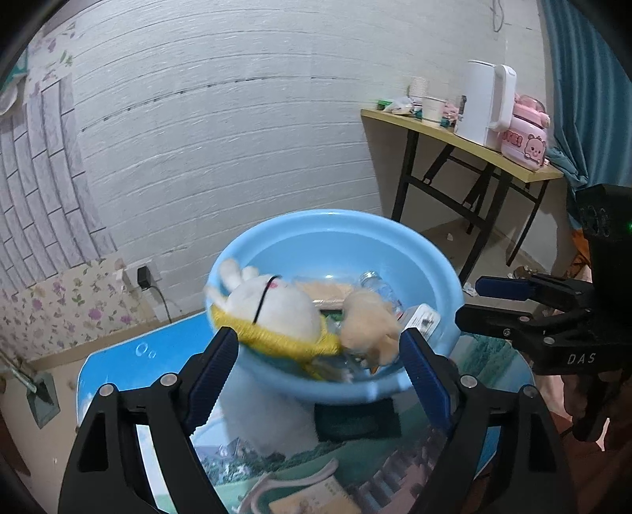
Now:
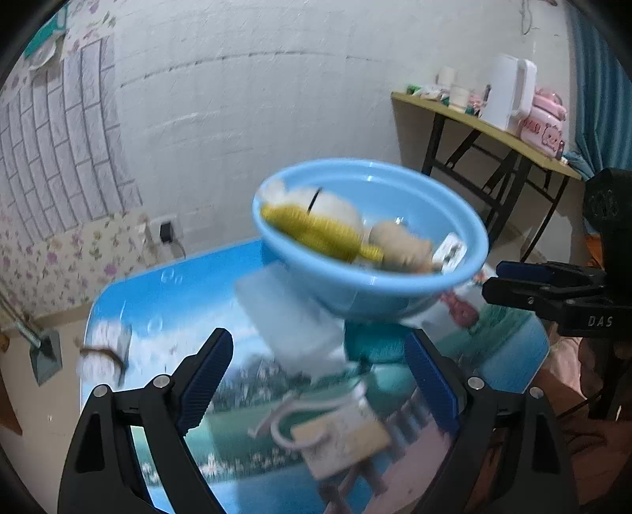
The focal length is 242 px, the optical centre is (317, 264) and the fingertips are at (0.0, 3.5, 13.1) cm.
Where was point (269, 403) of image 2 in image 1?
[249, 479]
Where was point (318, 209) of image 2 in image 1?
[265, 319]
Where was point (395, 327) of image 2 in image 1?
[363, 406]
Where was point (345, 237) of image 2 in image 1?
[294, 351]
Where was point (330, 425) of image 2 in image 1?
[303, 501]
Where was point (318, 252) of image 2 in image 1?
[272, 358]
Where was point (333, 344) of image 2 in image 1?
[303, 427]
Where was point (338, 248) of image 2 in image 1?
[290, 358]
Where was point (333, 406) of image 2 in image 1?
[306, 484]
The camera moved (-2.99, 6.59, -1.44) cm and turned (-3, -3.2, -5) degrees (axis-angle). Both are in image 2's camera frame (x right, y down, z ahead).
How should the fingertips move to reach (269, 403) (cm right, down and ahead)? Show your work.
Same point in image 1: (249, 479)
Lens distortion: too large to triangulate
Depth by eye: about 17.8 cm
Right of the camera: about -4.0 cm
Down from the camera: about 11.8 cm
From the fingertips = (right, down, depth) - fingertips = (-4.0, 11.8, 17.8) - (0.0, 3.5, 13.1) = (-4.0, 8.3, 4.7) cm
Would the fingertips close on that exact spot? no
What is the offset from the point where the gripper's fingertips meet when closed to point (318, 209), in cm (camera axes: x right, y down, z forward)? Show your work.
Same point in image 1: (265, 319)
Lens distortion: small
With the camera's turn undone = (265, 319) rotated by (3, 3.2, 5) degrees = (275, 301)
Disparity in y = 301 - 209 = 92 px
Pixels from centre = 301 - 264 = 37 px
Depth = (focal length * move down - pixels from centre * move ahead) / disparity = (242 * 6.59 - 37 * (-1.44)) / 92 = (1594.78 - (-53.28)) / 92 = 1648.06 / 92 = 17.9 cm
Right of the camera = (x - centre x) * depth / focal length = (318 - 317) * 17.9 / 242 = 0.1 cm
Down from the camera = (y - centre y) * depth / focal length = (209 - 264) * 17.9 / 242 = -4.1 cm
From the fingertips = (right, down, depth) - fingertips = (0.1, -4.1, 17.9) - (0.0, 3.5, 13.1) = (0.1, -7.6, 4.8) cm
Would the fingertips close on that exact spot? no
